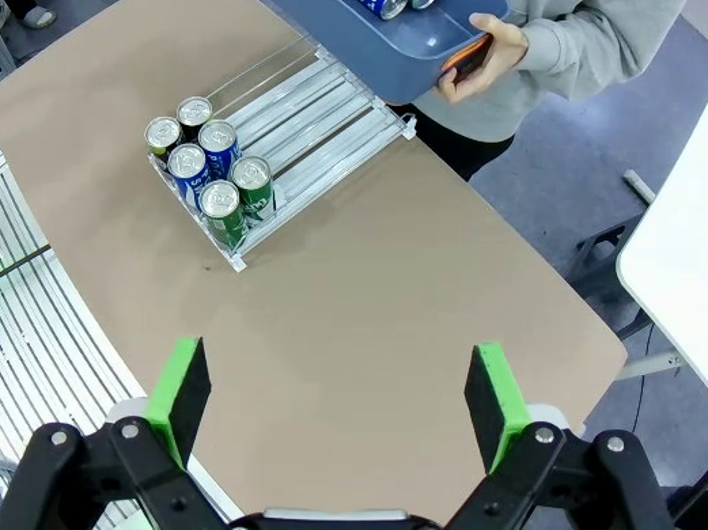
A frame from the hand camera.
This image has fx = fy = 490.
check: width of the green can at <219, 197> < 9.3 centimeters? yes
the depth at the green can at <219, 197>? about 60.7 centimeters
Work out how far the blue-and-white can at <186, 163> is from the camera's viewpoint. about 62.2 centimeters
